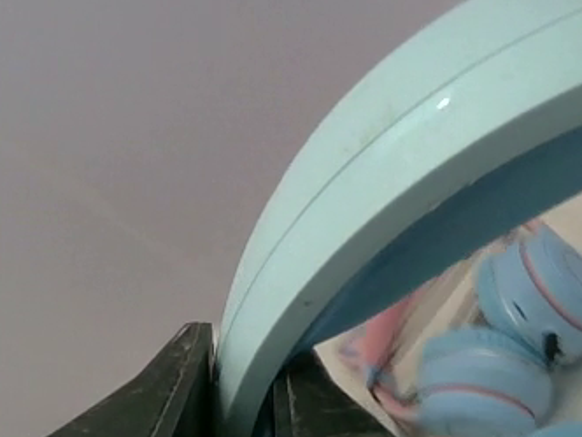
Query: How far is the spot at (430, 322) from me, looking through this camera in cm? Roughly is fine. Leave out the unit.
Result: 52
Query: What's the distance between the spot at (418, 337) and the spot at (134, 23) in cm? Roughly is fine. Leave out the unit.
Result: 36
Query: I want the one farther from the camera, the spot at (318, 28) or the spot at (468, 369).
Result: spot at (318, 28)
